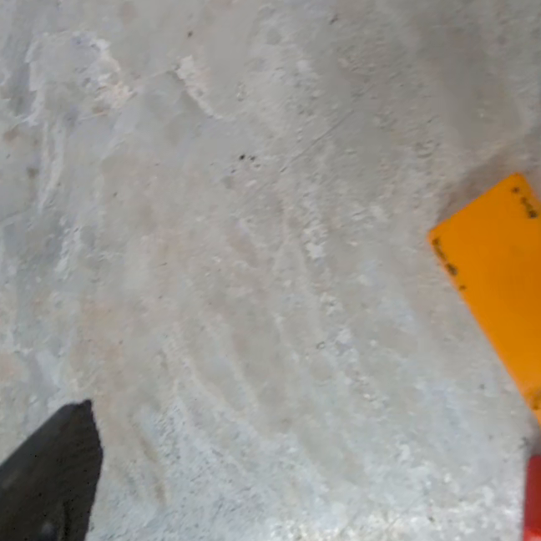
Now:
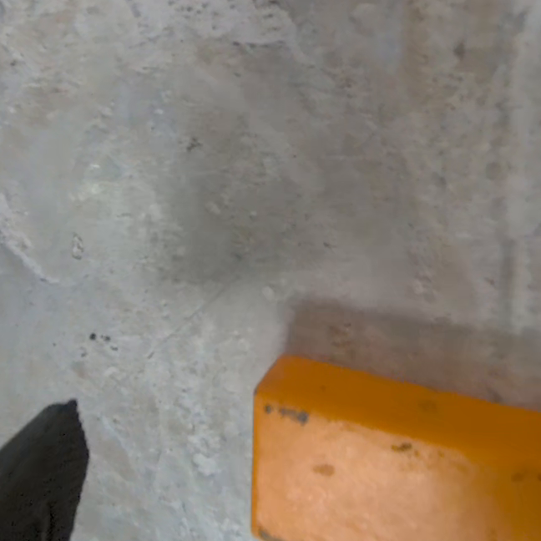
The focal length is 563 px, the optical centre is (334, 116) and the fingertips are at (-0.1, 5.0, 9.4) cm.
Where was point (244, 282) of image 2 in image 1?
[359, 114]
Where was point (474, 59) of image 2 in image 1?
out of view
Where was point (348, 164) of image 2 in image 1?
[441, 30]
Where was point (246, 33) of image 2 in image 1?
out of view
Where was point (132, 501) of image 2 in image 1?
[253, 283]
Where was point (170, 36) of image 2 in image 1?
out of view
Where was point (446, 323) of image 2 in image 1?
[498, 138]
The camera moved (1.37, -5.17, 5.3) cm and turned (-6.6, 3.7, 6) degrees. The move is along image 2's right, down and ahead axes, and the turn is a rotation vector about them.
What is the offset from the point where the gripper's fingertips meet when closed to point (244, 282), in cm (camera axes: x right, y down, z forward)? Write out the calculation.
In image 1: (359, 114)
Lens distortion: small
Without the rotation = (359, 114) rotated by (6.6, -3.7, -6) degrees = (319, 48)
Disparity in y = 48 - 282 = -234 px
Pixels from centre = 48 - 116 = -68 px
Depth = (focal length · move down - pixels from centre · move ahead) / disparity = (563 · (-5.17) - (-68) · 5.3) / (-234) = (-2910.71 - (-360.4)) / (-234) = -2550.31 / (-234) = 10.9 cm
Right of the camera ≈ -1.7 cm
Down from the camera ≈ 3.0 cm
From the fingertips = (right, down, depth) - fingertips = (-1.7, 3.0, 10.9) - (-0.1, 5.0, 9.4) = (-1.6, -2.0, 1.5) cm
Between the fingers? no
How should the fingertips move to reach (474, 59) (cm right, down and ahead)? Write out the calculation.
In image 1: out of view, so can't triangulate
Depth ≈ 9.6 cm
Right of the camera = (x - centre x) · depth / focal length = (474 - 334) · 9.6 / 563 = 2.4 cm
Down from the camera = (y - centre y) · depth / focal length = (59 - 116) · 9.6 / 563 = -1.0 cm
From the fingertips = (right, down, depth) - fingertips = (2.4, -1.0, 9.6) - (-0.1, 5.0, 9.4) = (2.5, -6.0, 0.2) cm
Between the fingers? no
